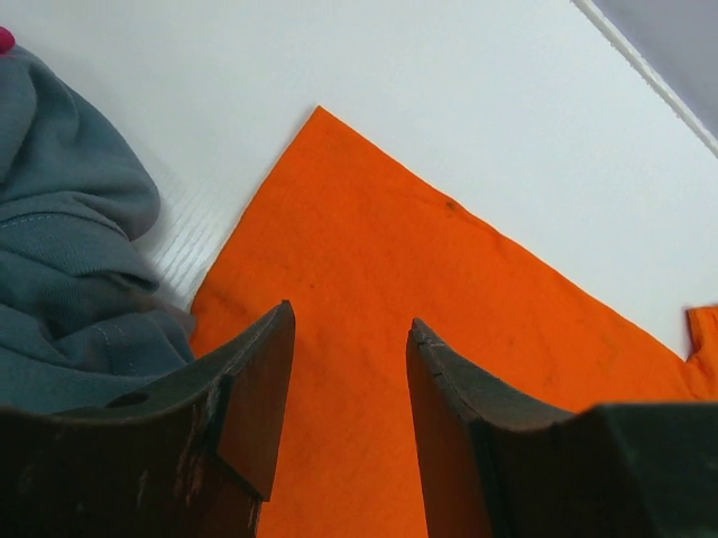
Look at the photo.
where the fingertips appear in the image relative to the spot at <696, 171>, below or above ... below
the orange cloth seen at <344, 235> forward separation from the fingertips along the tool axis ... 11.0 centimeters
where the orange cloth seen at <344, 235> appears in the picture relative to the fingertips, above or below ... above
